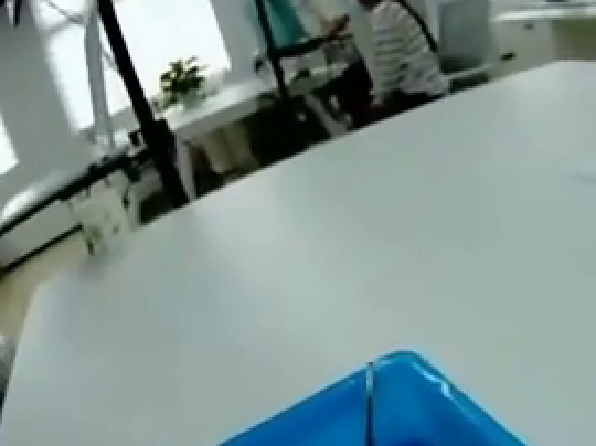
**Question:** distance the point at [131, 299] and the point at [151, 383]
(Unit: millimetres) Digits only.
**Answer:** 164

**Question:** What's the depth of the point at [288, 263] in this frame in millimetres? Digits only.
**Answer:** 412

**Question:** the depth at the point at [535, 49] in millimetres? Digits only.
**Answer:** 2684

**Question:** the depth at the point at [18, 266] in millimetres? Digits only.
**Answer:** 3833

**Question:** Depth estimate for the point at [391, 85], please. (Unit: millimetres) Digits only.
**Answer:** 2068

